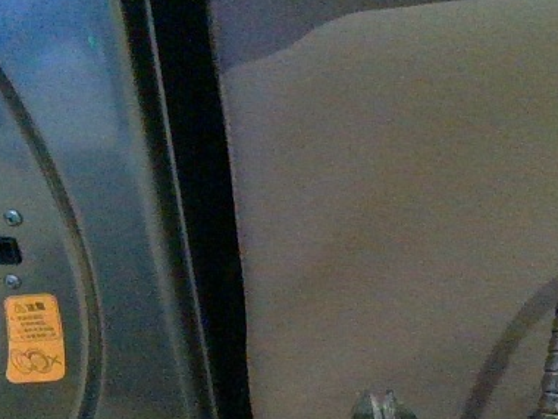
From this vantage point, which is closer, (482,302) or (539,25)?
(539,25)

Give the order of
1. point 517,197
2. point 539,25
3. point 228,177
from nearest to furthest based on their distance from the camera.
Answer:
point 539,25, point 517,197, point 228,177

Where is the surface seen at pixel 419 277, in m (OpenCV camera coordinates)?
(0.075, 0.036, 0.307)

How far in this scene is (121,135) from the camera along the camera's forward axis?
27.5 centimetres

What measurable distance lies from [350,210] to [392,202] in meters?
0.022

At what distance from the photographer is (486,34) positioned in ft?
0.836

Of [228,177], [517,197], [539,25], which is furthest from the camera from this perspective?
[228,177]

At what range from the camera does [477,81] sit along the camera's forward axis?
0.263 m

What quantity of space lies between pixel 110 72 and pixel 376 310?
179 millimetres

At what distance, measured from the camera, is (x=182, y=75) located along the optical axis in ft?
0.959

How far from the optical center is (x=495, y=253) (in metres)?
0.296

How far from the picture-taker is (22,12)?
0.255 m

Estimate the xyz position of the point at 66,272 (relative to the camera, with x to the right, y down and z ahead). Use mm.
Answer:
(-112, 34, 315)

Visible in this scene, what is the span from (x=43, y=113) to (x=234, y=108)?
8.6 centimetres

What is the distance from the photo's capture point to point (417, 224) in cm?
29.5

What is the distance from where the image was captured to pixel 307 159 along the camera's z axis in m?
0.289

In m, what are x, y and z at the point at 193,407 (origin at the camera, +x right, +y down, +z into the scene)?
(-0.052, 0.120, 0.346)

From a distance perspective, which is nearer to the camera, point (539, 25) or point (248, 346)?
point (539, 25)

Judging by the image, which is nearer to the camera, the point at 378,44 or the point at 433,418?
the point at 378,44

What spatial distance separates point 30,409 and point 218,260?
0.517 ft

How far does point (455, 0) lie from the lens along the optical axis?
25.2cm

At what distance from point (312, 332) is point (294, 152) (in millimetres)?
108

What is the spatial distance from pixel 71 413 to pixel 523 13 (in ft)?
1.092
